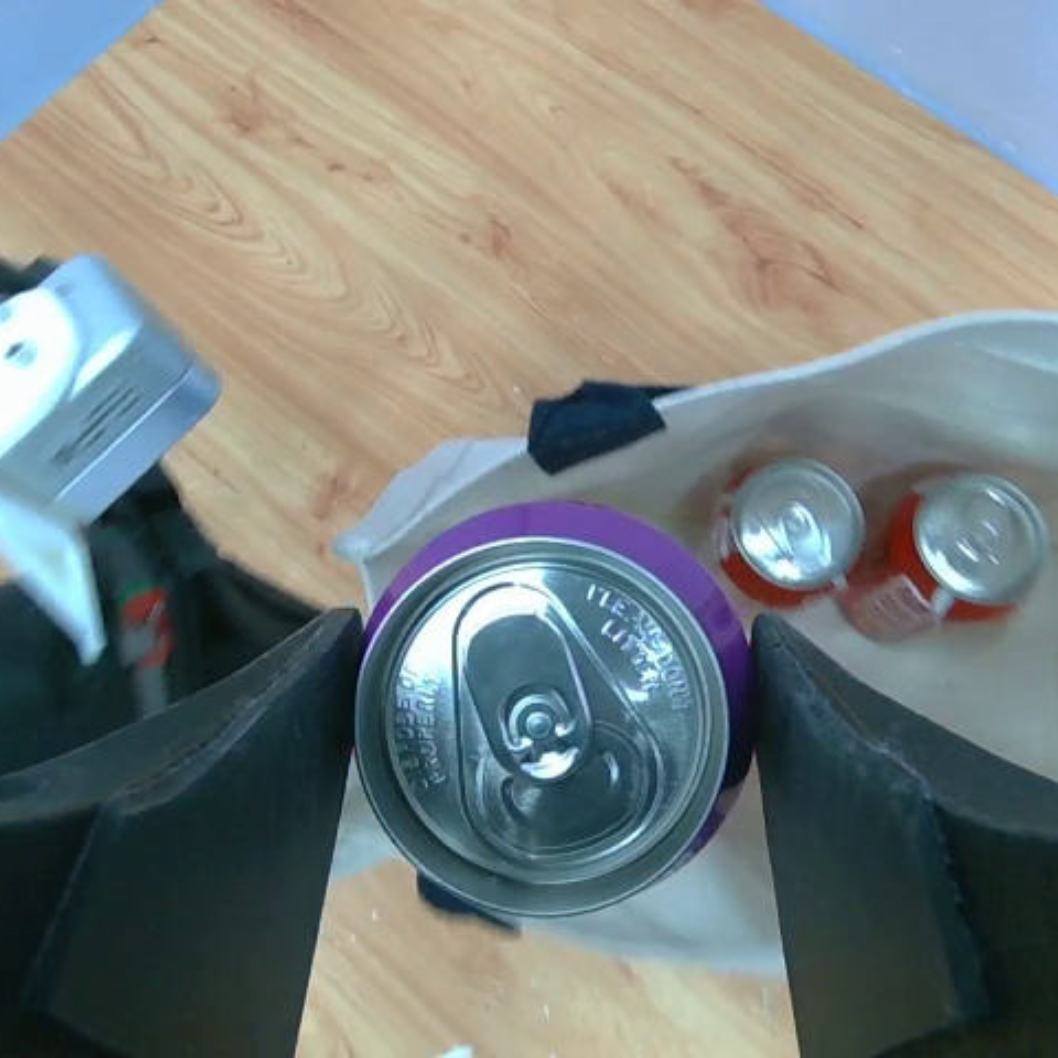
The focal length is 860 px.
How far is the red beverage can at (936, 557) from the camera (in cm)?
33.7
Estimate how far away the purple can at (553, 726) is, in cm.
12.7
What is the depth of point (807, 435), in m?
0.365
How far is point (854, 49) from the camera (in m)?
0.539
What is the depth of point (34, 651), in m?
0.197
